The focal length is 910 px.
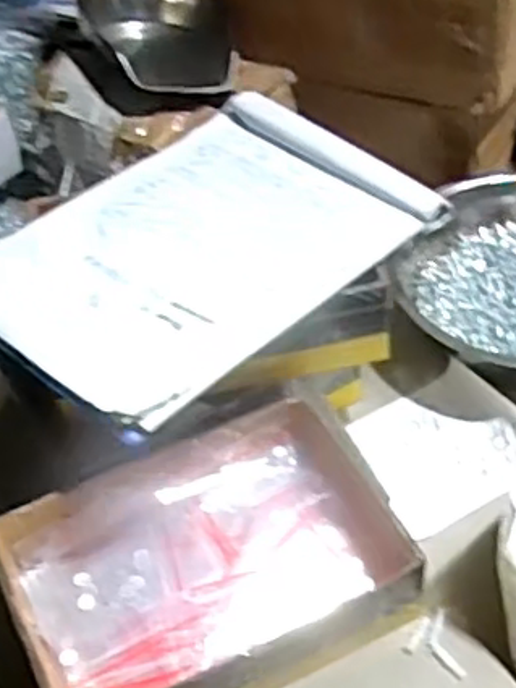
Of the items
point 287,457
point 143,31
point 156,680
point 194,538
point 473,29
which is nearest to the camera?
point 156,680

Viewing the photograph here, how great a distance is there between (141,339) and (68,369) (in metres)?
0.051

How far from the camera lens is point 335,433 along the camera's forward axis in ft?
2.132

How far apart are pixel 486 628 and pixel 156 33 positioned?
0.614 m

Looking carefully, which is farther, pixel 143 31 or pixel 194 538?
pixel 143 31

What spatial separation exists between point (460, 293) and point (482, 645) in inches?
13.20

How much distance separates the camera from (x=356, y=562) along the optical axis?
0.624 meters

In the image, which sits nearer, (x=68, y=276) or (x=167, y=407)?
(x=167, y=407)

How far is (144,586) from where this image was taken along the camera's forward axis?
60.7 cm

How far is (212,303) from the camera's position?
636 mm

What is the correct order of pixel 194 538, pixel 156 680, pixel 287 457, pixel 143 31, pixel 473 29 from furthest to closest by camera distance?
1. pixel 143 31
2. pixel 473 29
3. pixel 287 457
4. pixel 194 538
5. pixel 156 680

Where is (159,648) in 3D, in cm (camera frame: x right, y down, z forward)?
(-6.5, 19.7, 57.5)

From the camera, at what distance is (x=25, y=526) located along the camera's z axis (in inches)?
24.94

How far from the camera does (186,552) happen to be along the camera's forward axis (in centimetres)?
61.7

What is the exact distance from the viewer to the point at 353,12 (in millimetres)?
858

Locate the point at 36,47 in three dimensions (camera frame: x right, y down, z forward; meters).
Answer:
(-0.219, -0.291, 0.999)

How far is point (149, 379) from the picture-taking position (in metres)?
0.590

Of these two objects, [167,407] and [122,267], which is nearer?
[167,407]

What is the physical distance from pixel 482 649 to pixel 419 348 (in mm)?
278

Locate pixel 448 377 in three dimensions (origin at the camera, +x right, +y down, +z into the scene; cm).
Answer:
(16.2, 2.9, 76.6)

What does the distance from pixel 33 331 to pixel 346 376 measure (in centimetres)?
24.9

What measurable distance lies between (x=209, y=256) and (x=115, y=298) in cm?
7.3

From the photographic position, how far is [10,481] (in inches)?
28.78
